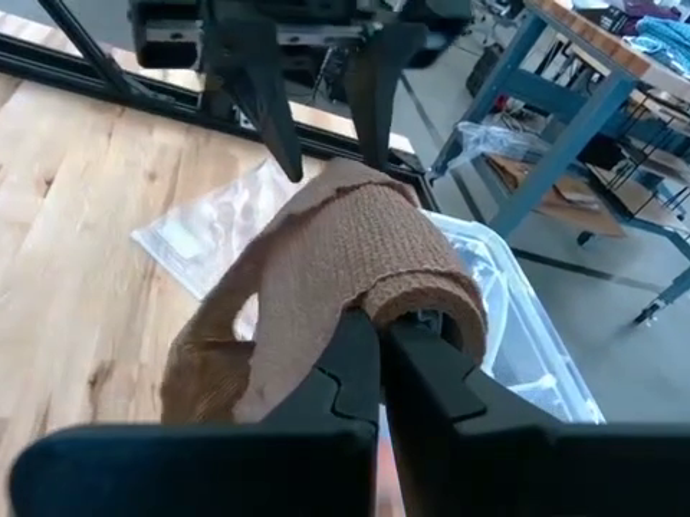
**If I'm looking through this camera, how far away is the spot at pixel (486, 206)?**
236.1 cm.

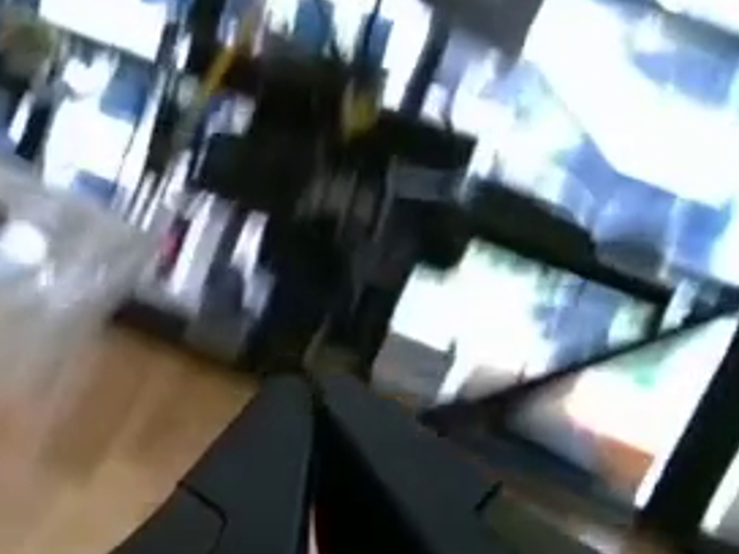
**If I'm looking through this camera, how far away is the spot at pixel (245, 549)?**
6.2 cm.

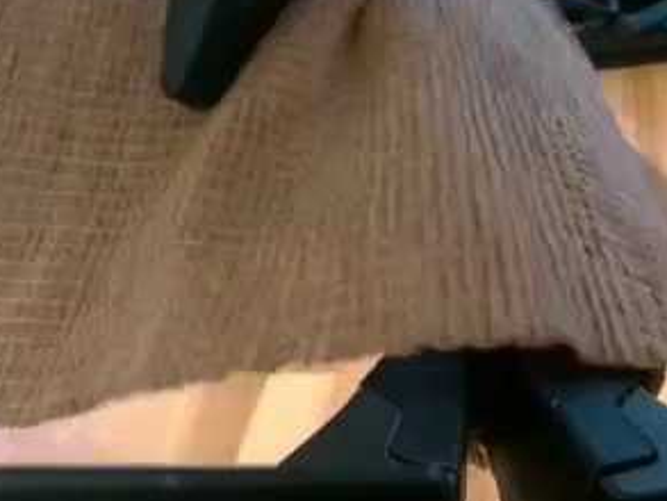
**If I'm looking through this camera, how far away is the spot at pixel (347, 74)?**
11.1 cm.

